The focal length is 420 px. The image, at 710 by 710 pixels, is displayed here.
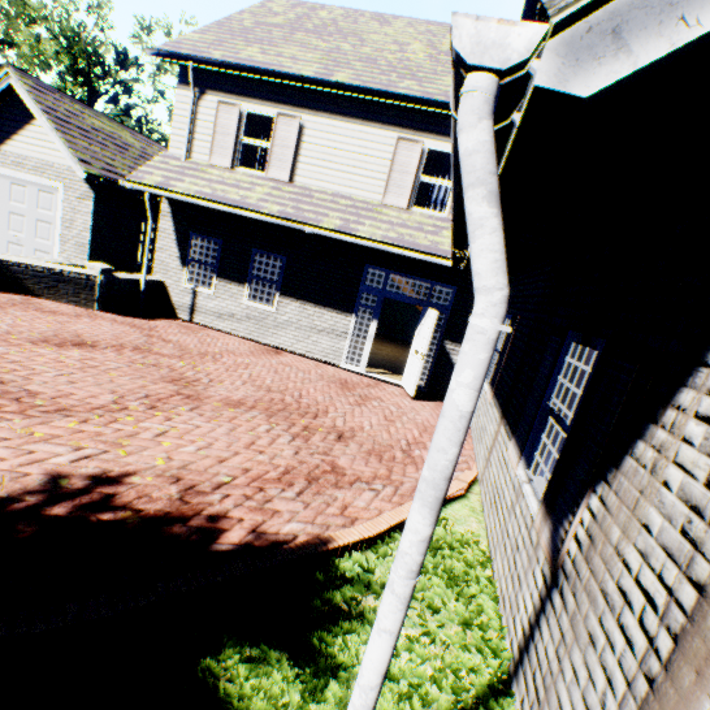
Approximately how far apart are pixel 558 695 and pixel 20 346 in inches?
315

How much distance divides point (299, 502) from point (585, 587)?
2876 millimetres

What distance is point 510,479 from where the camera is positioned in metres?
4.62

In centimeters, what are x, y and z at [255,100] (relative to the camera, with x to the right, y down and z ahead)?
(-264, -672, 1152)

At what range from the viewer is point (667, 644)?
160 cm

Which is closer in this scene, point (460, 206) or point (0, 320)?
point (460, 206)

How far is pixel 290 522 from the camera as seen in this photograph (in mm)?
4045

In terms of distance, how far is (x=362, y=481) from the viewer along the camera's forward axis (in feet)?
17.5

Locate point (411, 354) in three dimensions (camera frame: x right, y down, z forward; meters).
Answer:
(1.54, 0.02, 11.23)

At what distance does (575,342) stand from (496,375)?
12.8 feet

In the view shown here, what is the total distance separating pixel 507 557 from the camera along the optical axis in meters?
3.86

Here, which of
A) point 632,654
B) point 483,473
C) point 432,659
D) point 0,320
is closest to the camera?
point 632,654

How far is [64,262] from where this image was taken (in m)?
12.5

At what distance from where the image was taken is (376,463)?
6076 mm

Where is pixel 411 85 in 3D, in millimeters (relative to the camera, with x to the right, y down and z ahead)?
(1429, -6710, 10831)

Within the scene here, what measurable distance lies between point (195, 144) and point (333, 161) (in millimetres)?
4053

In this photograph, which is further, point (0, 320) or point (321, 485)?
point (0, 320)

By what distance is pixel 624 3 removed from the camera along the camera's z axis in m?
1.24

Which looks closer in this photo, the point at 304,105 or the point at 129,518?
the point at 129,518

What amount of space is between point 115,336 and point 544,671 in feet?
30.0

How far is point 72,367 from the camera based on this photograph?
6374 mm

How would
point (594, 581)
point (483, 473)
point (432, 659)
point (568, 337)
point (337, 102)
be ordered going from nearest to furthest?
point (594, 581)
point (432, 659)
point (568, 337)
point (483, 473)
point (337, 102)

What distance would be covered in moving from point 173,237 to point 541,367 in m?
11.4
